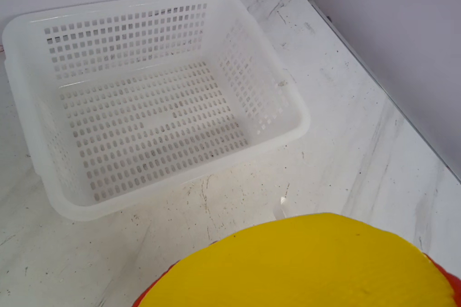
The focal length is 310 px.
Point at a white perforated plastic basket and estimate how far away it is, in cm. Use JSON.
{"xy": [155, 92], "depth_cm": 51.1}
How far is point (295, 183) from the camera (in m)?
0.51
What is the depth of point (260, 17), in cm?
65.8
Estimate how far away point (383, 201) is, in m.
0.53
